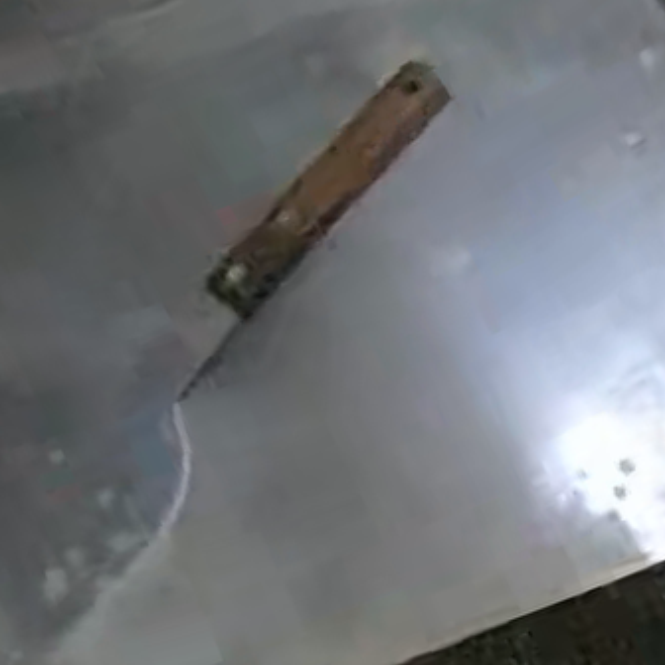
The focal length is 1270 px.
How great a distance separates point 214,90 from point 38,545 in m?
0.243

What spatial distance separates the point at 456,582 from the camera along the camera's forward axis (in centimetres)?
43.3

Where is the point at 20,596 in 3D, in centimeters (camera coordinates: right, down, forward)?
(-10.7, 9.0, 42.5)

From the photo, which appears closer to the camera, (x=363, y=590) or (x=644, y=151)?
(x=363, y=590)

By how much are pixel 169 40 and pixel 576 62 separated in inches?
7.51

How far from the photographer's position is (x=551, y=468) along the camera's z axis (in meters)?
0.463

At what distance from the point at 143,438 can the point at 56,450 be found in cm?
3.2

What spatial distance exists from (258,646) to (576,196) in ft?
0.805

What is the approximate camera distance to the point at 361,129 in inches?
19.34

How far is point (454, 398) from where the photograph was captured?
0.477 meters

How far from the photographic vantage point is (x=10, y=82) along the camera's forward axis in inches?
21.52

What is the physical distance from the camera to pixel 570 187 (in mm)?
553

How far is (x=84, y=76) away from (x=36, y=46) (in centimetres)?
2.3

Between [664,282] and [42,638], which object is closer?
[42,638]

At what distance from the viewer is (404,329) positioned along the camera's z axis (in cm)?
48.9

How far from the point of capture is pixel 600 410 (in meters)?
0.477

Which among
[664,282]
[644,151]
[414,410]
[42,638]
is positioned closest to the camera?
[42,638]

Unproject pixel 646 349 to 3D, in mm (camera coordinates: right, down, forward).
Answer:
(123, 7, 500)

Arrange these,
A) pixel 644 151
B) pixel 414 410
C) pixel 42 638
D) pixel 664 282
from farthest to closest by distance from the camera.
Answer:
pixel 644 151 > pixel 664 282 > pixel 414 410 > pixel 42 638

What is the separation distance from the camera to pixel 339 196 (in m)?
0.488

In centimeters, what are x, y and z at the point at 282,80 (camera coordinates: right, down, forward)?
(-2.4, -11.6, 59.9)

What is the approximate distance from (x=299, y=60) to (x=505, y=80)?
0.314 ft

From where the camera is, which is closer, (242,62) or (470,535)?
(470,535)
